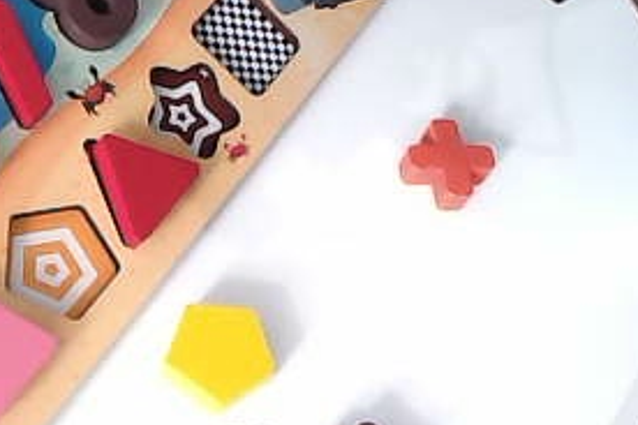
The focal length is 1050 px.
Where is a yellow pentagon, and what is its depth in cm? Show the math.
Location: (218, 356)
Edges: (167, 356), (271, 356)
Size in the image = 271 - 167 = 104 px
Real size ≈ 4.0 cm
Depth = focal length · real size / size in the image = 1050 · 4.0 / 104 = 40.4 cm
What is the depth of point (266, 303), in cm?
41.8
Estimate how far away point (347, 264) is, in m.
0.44
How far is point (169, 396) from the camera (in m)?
0.39
